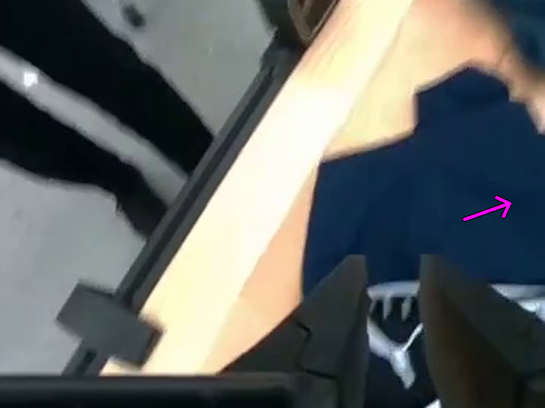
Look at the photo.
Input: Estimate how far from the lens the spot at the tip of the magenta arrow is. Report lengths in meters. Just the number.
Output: 0.239
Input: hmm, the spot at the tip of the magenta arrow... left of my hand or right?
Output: right
